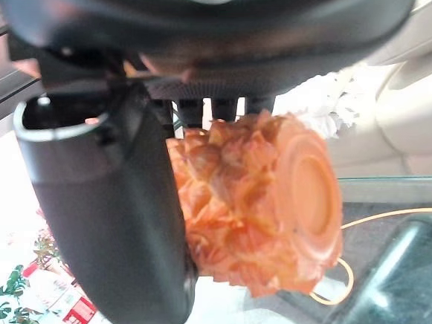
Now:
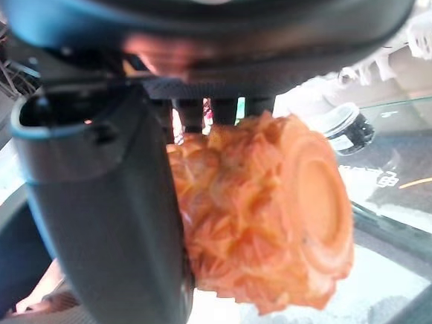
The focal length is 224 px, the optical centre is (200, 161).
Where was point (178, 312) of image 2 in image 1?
on the gripper
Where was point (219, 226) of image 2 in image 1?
moved
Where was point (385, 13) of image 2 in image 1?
on the gripper
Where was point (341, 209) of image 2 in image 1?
moved
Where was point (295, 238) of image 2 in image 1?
moved
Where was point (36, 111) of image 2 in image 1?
on the gripper
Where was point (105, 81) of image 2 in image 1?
on the gripper
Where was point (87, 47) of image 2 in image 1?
on the gripper
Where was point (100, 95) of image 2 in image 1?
on the gripper
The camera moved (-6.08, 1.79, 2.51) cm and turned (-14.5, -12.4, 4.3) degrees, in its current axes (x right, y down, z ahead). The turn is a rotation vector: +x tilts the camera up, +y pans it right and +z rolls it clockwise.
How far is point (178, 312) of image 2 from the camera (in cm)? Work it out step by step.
Same point in image 1: it moves with the camera, so can't triangulate
Estimated depth: about 7.0 cm
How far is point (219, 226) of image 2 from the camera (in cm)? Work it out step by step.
Same point in image 1: it moved, so can't triangulate
Estimated depth: about 6.8 cm
